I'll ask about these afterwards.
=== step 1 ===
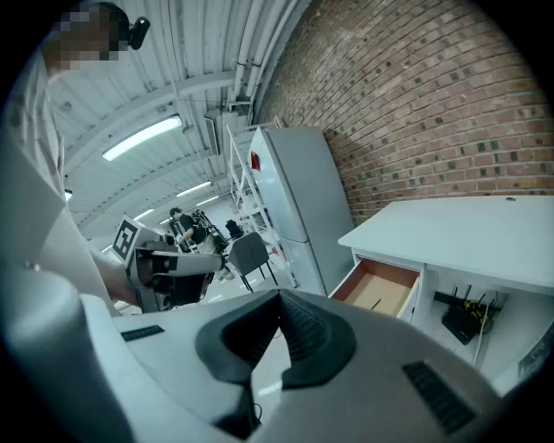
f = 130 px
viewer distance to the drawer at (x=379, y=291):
47 centimeters
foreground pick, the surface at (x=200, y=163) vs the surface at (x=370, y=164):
The surface at (x=370, y=164)
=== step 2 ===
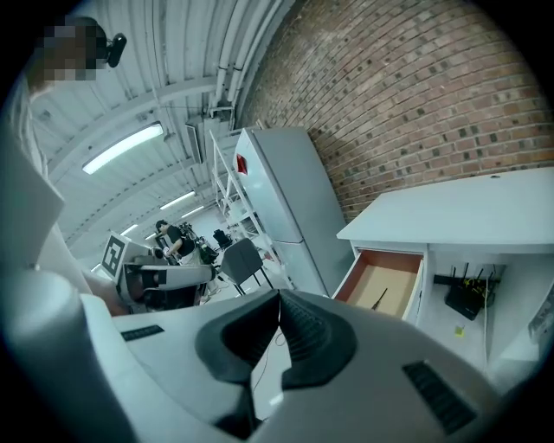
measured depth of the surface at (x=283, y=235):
102 centimeters
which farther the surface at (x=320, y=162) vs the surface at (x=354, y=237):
The surface at (x=320, y=162)
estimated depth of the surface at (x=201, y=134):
191 centimeters
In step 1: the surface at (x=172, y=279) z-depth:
16 centimeters
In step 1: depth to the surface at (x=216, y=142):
242 centimeters
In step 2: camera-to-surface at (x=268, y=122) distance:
139 centimeters
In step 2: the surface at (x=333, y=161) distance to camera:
102 centimeters
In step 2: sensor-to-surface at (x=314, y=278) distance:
96 centimeters
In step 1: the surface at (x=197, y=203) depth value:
405 centimeters
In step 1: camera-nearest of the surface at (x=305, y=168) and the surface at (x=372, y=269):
The surface at (x=372, y=269)
